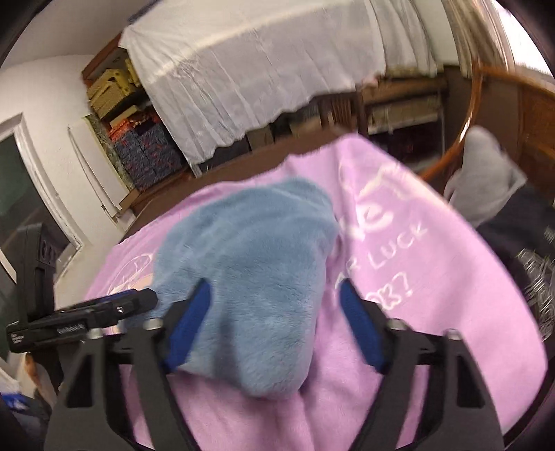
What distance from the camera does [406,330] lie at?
6.6 centimetres

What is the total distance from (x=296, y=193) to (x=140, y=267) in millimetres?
406

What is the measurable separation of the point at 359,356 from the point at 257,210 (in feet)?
0.581

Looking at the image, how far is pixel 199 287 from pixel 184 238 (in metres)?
0.148

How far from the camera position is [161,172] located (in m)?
1.471

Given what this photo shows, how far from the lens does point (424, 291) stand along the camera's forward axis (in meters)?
0.167

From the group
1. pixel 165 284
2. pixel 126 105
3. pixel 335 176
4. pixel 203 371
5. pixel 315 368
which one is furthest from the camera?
pixel 126 105

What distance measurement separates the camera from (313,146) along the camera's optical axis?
57.9cm

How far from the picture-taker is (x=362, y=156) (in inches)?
16.62

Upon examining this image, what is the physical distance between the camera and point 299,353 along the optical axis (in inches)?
4.64

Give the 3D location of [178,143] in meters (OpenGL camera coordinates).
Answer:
(-0.609, 0.528, -1.182)

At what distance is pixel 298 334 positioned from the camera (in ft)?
0.412

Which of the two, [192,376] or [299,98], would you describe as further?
[299,98]

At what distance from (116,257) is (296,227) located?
619 millimetres

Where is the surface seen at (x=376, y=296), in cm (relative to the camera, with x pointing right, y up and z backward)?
(10.3, -7.1, -18.9)

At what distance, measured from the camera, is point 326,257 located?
0.197 m

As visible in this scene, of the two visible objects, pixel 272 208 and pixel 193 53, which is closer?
pixel 272 208
